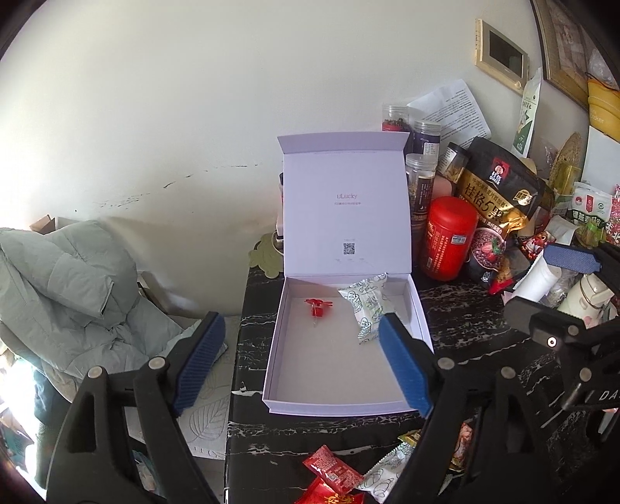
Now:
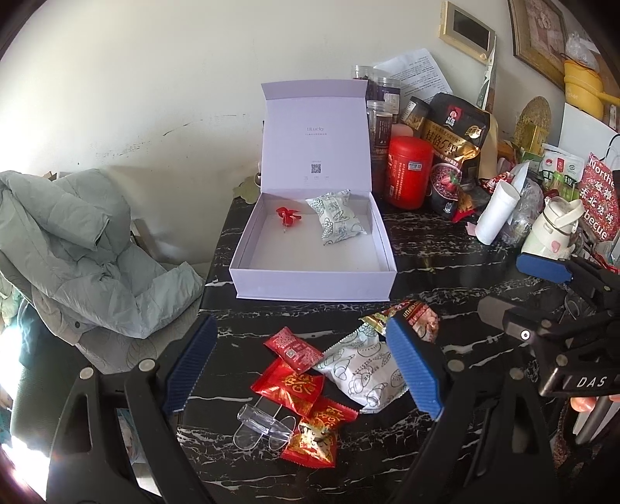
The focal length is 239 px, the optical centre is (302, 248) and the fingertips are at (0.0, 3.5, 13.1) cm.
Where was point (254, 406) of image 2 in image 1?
out of view
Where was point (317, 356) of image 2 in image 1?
[358, 478]
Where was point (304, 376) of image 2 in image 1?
[346, 497]
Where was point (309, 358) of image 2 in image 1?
[350, 481]
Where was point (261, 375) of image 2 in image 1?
[304, 492]
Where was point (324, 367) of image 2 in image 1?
[364, 488]
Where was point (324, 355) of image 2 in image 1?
[364, 477]
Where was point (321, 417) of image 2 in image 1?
out of view
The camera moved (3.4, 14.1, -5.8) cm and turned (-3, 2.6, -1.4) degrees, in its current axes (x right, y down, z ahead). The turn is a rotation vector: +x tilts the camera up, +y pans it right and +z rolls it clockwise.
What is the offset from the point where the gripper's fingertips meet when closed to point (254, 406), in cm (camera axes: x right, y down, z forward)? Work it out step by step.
Match in image 1: out of view, so can't triangulate
Estimated depth ≈ 21.2 cm
Right of the camera ≈ -5.2 cm
Down from the camera ≈ 17.1 cm
Offset = (right, down, depth) − fingertips = (-5.2, 17.1, 21.2) − (0.0, 3.5, 13.1) = (-5.2, 13.6, 8.1) cm
Between the fingers? no
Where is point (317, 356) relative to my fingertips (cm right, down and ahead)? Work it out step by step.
Match in image 1: (358, 478)
Lens distortion: too large to triangulate
Estimated depth ≈ 24.6 cm
Right of the camera ≈ 1.7 cm
Down from the camera ≈ 12.0 cm
Offset = (right, down, depth) − fingertips = (1.7, 12.0, 24.6) − (0.0, 3.5, 13.1) = (1.7, 8.5, 11.5) cm
Between the fingers? no
